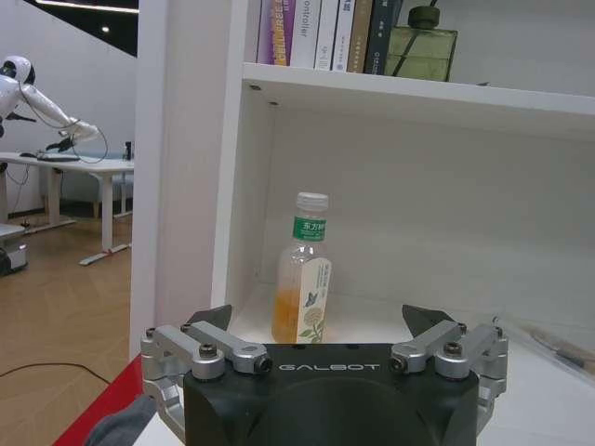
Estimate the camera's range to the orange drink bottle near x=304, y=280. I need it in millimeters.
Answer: Its depth is about 450 mm.
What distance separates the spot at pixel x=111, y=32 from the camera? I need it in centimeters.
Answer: 414.8 cm or so.
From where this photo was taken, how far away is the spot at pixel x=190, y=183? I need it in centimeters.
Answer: Close to 70.2 cm.
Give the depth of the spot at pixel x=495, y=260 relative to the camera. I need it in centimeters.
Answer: The depth is 65.4 cm.
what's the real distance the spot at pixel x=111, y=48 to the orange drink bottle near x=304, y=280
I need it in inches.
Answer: I'd say 202.2 in.
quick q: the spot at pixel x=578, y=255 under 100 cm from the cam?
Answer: Yes
